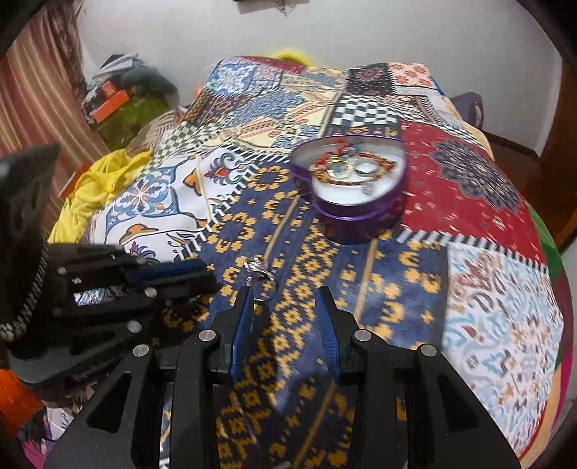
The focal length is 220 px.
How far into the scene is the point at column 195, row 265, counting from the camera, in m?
The camera is separated from the point at column 195, row 265 by 0.144 m.
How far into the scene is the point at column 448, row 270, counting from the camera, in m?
The camera is separated from the point at column 448, row 270 by 0.106 m.
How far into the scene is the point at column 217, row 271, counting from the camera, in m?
The camera is separated from the point at column 217, row 271 by 0.161 m.
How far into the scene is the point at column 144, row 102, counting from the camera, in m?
The camera is separated from the point at column 144, row 102 by 1.168 m.
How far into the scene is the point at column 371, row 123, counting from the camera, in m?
The camera is separated from the point at column 371, row 123 by 0.233 m.
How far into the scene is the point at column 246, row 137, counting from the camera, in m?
The camera is separated from the point at column 246, row 137 by 0.263 m.
